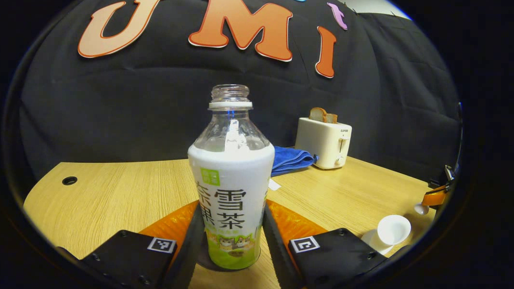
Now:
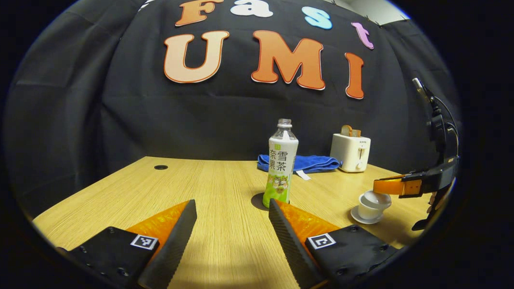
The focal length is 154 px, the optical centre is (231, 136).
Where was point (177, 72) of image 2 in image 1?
[91, 44]
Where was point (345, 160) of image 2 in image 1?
[321, 154]
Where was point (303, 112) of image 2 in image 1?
[261, 88]
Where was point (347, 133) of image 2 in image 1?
[319, 117]
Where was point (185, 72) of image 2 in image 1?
[100, 43]
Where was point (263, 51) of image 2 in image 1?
[211, 9]
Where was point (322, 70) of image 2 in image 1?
[290, 38]
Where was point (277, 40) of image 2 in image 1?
[234, 0]
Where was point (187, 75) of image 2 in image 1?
[102, 46]
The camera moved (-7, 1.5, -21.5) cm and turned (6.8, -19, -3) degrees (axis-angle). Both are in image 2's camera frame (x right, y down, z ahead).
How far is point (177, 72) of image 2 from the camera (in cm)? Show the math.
Match in image 1: (91, 44)
Lens distortion: too large to triangulate
Depth by eye ≈ 62.6 cm
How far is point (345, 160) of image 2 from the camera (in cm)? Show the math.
Match in image 1: (321, 154)
Lens distortion: too large to triangulate
Depth by eye ≈ 54.5 cm
